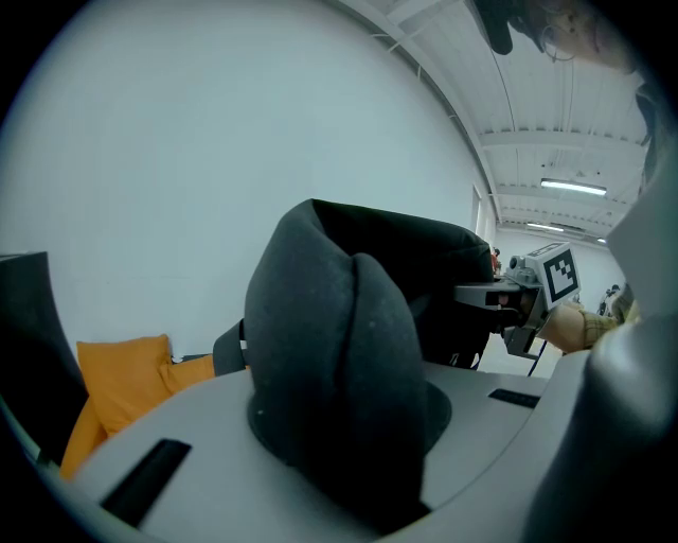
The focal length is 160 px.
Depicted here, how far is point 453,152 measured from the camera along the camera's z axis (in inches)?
48.00

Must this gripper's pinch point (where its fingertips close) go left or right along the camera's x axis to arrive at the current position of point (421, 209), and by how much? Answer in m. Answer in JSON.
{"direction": "right", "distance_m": 0.555}

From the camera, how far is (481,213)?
2.502m

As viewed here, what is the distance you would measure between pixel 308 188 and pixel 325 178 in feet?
0.292

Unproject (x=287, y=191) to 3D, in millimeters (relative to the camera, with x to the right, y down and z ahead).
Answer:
(-186, -282, 521)

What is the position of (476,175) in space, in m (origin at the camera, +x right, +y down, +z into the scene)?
(2.046, -1.431, 1.757)

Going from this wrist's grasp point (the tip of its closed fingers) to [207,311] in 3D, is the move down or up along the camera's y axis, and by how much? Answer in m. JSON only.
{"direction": "down", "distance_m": 0.083}

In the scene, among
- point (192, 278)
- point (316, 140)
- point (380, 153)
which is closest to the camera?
point (192, 278)

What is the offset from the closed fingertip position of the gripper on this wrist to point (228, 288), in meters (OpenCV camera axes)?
(-0.380, 0.008, 0.359)

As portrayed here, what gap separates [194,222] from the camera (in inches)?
14.65

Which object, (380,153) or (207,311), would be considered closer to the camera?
(207,311)

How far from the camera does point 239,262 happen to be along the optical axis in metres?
0.478

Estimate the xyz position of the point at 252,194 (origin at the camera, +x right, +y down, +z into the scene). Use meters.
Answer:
(-0.286, -0.249, 0.458)

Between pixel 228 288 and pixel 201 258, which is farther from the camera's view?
pixel 228 288

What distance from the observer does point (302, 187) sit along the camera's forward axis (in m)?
0.548

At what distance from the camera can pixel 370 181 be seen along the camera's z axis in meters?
0.716

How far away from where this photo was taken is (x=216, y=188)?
38.9 centimetres

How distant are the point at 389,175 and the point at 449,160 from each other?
1024mm

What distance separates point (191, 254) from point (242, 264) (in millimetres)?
166

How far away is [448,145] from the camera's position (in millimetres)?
1137

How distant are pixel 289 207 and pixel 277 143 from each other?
24.0 cm

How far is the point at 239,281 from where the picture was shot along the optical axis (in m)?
0.488

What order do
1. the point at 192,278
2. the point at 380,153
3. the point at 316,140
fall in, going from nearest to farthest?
the point at 192,278
the point at 316,140
the point at 380,153

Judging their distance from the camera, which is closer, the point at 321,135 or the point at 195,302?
the point at 195,302

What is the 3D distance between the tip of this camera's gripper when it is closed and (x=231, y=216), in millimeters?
528

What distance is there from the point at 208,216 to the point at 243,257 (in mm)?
169

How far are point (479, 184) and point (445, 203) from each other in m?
1.767
